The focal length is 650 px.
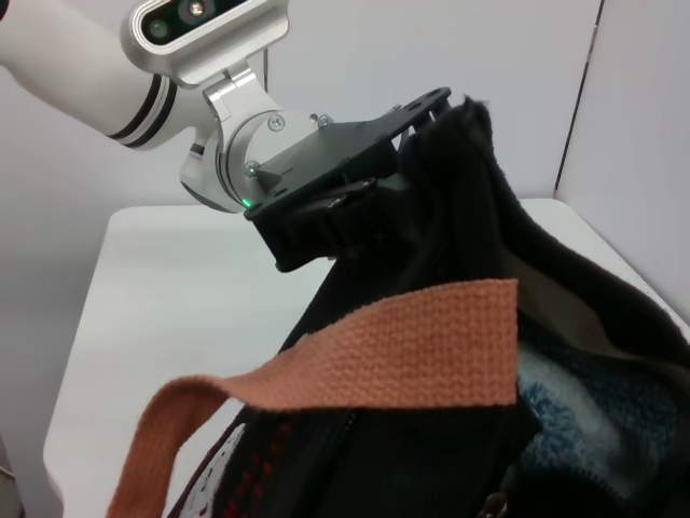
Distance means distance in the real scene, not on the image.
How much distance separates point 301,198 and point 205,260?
1.588 ft

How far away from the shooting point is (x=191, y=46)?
1.019ft

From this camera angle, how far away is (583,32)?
79.1 centimetres

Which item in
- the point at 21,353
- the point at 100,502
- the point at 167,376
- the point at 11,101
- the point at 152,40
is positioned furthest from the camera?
the point at 21,353

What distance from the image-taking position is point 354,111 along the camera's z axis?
0.798 meters

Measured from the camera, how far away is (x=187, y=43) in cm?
30.7

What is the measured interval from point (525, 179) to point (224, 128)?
636mm

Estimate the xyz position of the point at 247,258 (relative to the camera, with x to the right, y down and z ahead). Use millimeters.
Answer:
(-115, -3, 715)

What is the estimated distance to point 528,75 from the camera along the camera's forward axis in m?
0.809

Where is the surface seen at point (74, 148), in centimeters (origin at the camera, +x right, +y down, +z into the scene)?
(-31.7, -12.9, 75.4)

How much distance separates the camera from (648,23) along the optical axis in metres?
0.714

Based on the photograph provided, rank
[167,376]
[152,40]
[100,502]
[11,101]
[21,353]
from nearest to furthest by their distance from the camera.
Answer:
[152,40], [100,502], [167,376], [11,101], [21,353]

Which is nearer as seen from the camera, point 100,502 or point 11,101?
point 100,502

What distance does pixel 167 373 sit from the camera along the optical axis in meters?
0.550

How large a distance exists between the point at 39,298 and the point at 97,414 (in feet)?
1.354

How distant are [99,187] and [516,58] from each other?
1.719ft

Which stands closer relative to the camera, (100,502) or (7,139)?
(100,502)

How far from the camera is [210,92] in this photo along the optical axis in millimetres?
333

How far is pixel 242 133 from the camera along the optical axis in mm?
322

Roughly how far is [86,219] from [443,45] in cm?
47.8

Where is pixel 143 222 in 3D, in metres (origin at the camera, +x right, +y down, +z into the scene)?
(-0.243, -0.045, 0.767)

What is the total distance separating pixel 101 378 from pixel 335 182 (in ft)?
1.240
